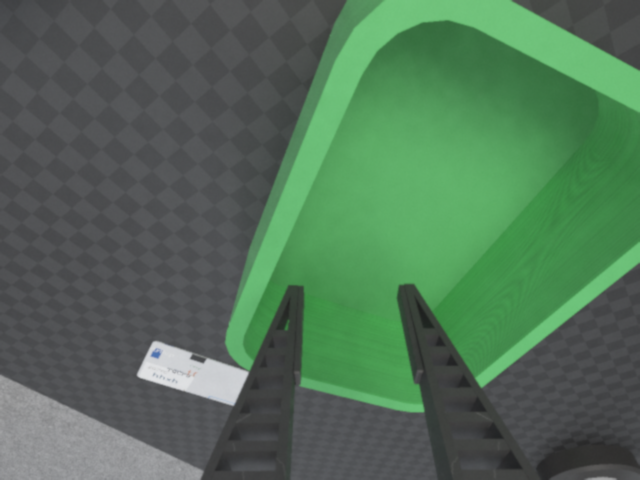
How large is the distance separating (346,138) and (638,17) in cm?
11.9

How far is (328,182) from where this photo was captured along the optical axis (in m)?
0.188

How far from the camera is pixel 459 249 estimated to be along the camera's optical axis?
0.212 metres

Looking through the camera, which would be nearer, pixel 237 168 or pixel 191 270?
pixel 237 168

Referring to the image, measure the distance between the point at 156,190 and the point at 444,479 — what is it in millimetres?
178

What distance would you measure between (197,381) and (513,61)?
301 millimetres

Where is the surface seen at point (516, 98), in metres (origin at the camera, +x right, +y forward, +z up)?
(0.084, 0.161, 0.060)

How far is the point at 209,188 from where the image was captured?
0.196 meters

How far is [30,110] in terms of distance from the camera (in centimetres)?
17.3

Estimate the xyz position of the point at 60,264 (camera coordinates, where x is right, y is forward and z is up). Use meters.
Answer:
(-0.160, 0.232, -0.015)

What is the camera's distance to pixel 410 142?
17.4 cm

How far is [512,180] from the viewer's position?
7.27 inches

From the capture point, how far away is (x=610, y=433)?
343 millimetres

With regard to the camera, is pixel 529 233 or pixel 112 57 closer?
pixel 112 57

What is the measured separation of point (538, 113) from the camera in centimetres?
16.4

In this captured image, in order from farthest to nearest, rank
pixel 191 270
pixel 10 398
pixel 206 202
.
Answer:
1. pixel 10 398
2. pixel 191 270
3. pixel 206 202

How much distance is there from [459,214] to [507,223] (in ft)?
0.089

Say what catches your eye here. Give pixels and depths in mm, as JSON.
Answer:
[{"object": "card", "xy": [192, 373], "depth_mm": 300}, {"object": "bin", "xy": [445, 192], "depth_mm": 190}]
